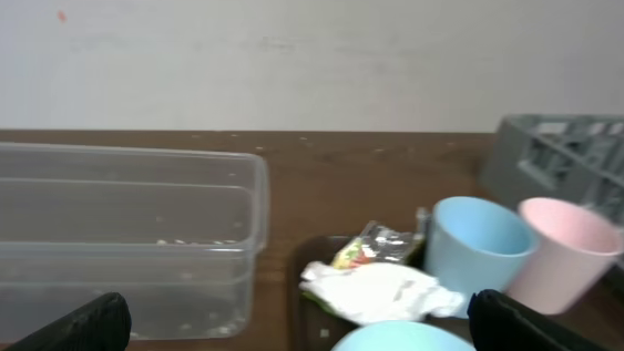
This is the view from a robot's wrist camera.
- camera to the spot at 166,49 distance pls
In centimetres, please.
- The depth is 52.8 centimetres.
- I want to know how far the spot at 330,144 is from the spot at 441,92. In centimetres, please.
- They're about 23.2 centimetres apart.
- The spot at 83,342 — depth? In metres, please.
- I'd estimate 0.074 metres.
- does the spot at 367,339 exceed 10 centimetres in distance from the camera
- Yes.
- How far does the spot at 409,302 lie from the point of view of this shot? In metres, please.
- That's 0.281 metres.
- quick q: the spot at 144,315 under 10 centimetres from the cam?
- No.
